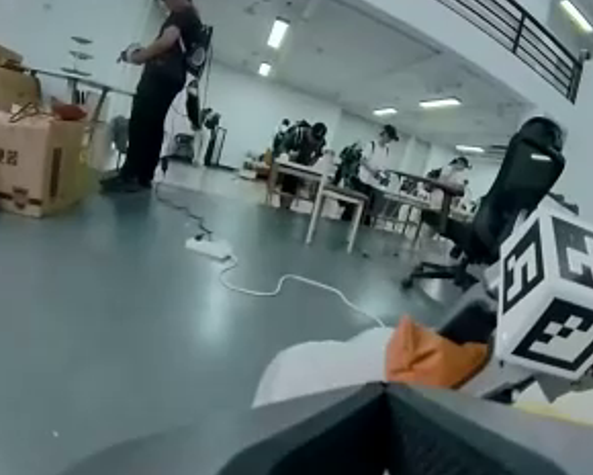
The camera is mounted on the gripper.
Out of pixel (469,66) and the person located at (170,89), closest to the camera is the person located at (170,89).
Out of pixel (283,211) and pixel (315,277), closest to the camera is pixel (315,277).
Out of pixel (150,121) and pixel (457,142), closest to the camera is pixel (150,121).
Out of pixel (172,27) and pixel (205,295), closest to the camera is pixel (205,295).
